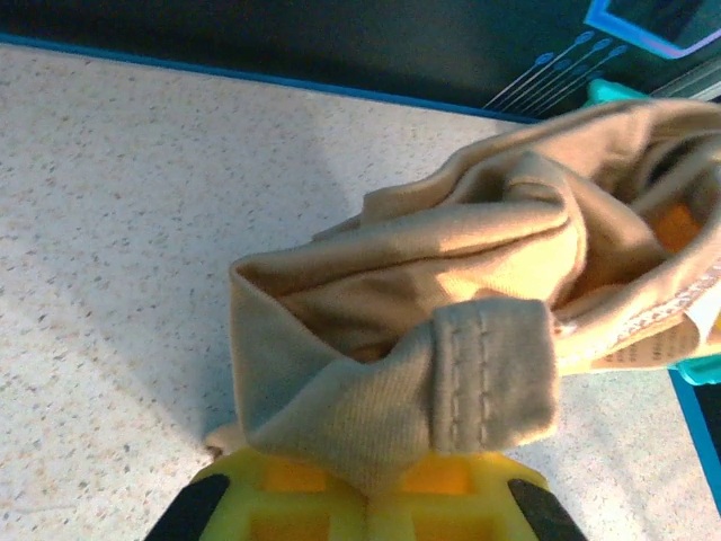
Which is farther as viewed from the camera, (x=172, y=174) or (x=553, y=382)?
(x=172, y=174)

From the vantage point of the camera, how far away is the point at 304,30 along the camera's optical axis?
1.194 feet

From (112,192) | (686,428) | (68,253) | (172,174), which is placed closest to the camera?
(68,253)

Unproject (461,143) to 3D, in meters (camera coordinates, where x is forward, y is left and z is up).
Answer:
(0.506, -0.117, 0.146)

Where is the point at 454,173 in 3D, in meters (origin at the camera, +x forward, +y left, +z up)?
(0.100, -0.022, 0.022)

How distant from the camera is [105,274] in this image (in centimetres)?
27.8

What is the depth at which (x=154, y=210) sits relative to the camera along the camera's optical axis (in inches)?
12.03

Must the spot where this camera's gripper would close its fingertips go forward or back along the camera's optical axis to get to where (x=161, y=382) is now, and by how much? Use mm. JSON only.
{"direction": "forward", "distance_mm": 185}

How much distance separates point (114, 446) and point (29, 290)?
105mm

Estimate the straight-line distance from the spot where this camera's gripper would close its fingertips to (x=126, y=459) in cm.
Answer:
22.9

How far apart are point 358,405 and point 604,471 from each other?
1.769 ft

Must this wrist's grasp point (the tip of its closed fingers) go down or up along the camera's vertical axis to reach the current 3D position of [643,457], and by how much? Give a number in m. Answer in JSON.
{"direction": "down", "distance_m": 0.193}

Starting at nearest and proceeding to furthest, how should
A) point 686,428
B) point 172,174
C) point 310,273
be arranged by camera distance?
point 310,273 → point 172,174 → point 686,428

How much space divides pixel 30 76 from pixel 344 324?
32.5cm

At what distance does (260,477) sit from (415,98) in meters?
0.487

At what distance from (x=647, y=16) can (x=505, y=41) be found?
0.162 metres

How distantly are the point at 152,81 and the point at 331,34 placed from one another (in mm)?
152

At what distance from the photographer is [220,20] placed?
1.092ft

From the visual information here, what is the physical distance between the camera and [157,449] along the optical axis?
10.50 inches

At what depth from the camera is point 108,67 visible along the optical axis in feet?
1.035

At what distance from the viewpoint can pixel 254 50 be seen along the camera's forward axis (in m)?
0.370

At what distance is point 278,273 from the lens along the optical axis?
0.084 metres

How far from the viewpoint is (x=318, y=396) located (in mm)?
63

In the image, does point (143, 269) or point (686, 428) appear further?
point (686, 428)

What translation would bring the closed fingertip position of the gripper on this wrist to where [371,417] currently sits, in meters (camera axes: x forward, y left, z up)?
(-0.032, 0.000, 0.014)

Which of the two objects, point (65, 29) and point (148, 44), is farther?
point (148, 44)

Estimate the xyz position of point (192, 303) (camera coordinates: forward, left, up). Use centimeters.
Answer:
(30.1, 11.6, -2.3)
